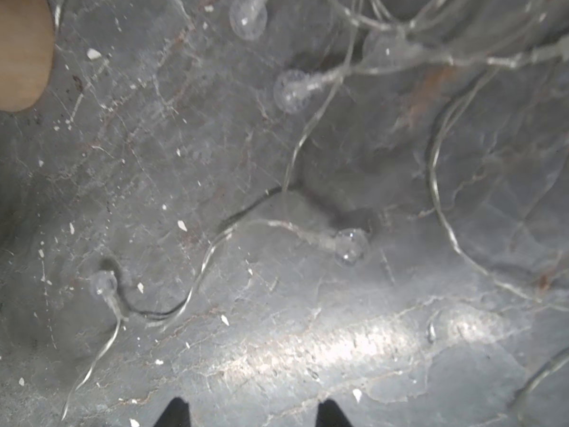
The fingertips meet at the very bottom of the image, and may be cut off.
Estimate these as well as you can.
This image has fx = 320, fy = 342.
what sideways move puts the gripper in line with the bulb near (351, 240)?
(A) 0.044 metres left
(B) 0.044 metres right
B
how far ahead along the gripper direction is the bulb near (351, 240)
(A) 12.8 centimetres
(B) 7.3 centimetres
B
